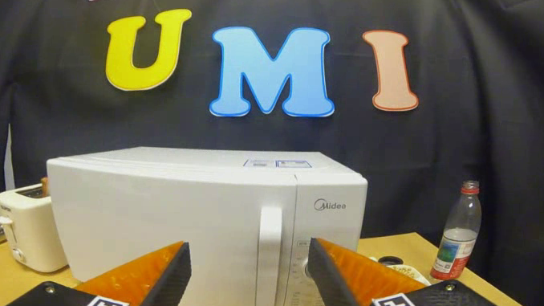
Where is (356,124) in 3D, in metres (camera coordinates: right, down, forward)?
(0.237, -0.090, 0.705)

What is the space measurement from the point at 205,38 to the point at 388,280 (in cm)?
79.6

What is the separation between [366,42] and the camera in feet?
2.310

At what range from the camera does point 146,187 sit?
0.830ft

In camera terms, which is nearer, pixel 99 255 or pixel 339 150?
pixel 99 255

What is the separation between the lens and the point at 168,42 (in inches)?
27.52

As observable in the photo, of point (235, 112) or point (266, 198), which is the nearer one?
point (266, 198)

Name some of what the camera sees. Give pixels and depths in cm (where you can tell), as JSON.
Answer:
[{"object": "white microwave", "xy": [205, 227], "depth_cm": 25.7}, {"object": "small dish", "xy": [404, 270]}, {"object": "clear water bottle", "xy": [459, 232]}, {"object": "white toaster", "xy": [33, 228]}]

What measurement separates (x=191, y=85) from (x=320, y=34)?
419 mm

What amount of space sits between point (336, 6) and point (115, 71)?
2.478ft

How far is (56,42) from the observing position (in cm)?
67.2

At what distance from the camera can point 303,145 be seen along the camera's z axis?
2.312 feet

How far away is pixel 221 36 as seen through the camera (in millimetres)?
694

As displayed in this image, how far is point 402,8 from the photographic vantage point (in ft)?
2.318

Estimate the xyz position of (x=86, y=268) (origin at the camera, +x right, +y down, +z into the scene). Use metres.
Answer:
(-0.260, 0.197, 0.272)

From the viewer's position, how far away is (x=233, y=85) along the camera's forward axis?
0.699 meters

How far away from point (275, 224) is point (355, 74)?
62.0 centimetres
